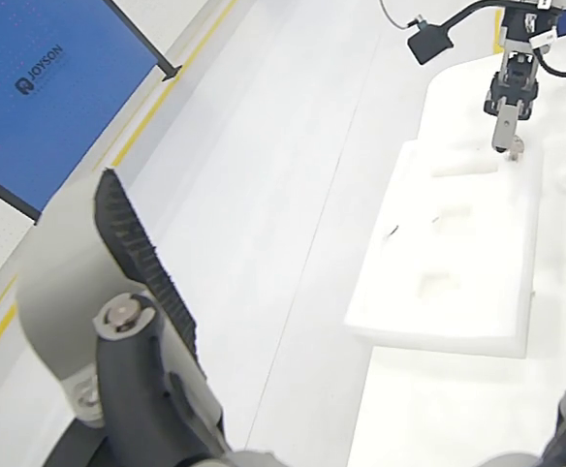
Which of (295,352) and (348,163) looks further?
(348,163)

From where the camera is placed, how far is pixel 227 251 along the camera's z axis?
1.904 m

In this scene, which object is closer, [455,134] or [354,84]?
[455,134]

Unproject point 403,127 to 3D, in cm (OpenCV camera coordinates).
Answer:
(45.8, -40.8, 173.1)

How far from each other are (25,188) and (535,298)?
2.969m

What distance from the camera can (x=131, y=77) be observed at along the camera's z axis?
11.205 ft

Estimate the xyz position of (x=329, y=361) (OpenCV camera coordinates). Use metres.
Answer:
(0.128, 0.355, 1.324)

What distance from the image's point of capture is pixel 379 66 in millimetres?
2092

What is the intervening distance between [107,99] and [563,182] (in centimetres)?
324.0

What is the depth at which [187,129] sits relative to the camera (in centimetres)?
285.3

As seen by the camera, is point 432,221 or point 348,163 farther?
point 348,163

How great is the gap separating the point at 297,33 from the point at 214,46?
2.952ft

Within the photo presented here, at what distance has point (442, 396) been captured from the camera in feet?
1.518

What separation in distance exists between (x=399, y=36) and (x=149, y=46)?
2096 mm

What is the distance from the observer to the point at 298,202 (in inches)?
71.86

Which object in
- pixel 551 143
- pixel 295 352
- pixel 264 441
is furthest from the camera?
pixel 295 352

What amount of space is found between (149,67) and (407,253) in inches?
134.56

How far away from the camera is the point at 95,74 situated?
10.539ft

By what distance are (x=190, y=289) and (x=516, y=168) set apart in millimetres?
1534

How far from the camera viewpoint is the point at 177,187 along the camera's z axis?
2473 millimetres

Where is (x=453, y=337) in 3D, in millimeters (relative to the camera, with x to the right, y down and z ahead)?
(170, 107, 456)

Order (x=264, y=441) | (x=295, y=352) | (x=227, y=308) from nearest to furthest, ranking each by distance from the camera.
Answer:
1. (x=264, y=441)
2. (x=295, y=352)
3. (x=227, y=308)

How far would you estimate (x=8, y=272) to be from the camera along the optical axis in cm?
284.2
